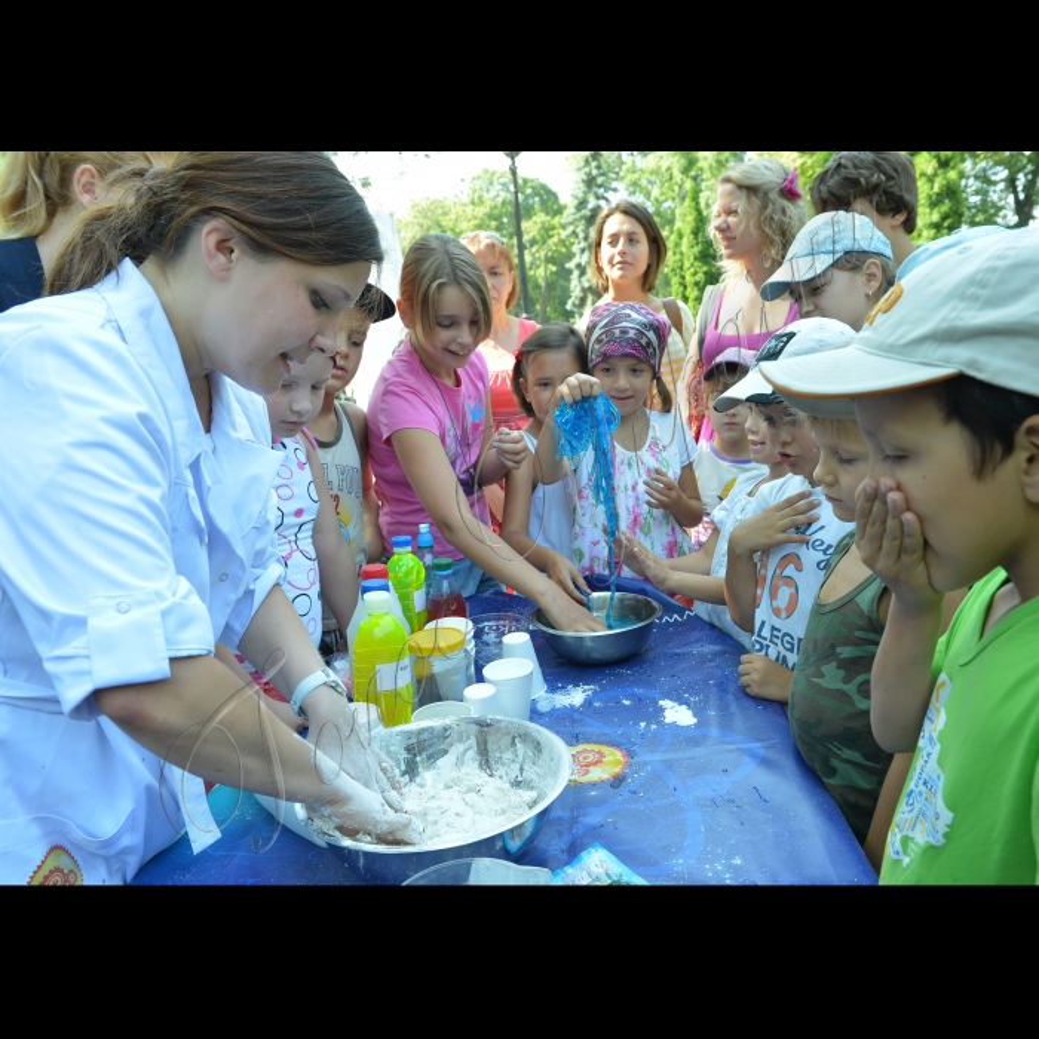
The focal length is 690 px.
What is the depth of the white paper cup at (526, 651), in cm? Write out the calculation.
Edges: (511, 632), (533, 699)
True size ≈ 22.9 cm
Size in the image = √((533 - 511)² + (699 - 632)²) = 71 px
Depth = focal length × true size / size in the image = 690 × 22.9 / 71 = 222.5 cm
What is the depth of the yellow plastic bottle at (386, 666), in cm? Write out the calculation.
Edges: (373, 590), (387, 726)
True size ≈ 38.5 cm
Size in the image = √((387 - 373)² + (726 - 590)²) = 137 px
Depth = focal length × true size / size in the image = 690 × 38.5 / 137 = 193.9 cm
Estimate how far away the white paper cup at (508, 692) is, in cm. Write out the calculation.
Edges: (512, 657), (511, 718)
True size ≈ 17.9 cm
Size in the image = √((512 - 511)² + (718 - 657)²) = 61 px
Depth = focal length × true size / size in the image = 690 × 17.9 / 61 = 202.5 cm
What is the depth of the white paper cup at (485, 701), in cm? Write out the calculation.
Edges: (463, 699), (499, 699)
True size ≈ 9.8 cm
Size in the image = 499 - 463 = 36 px
Depth = focal length × true size / size in the image = 690 × 9.8 / 36 = 187.8 cm
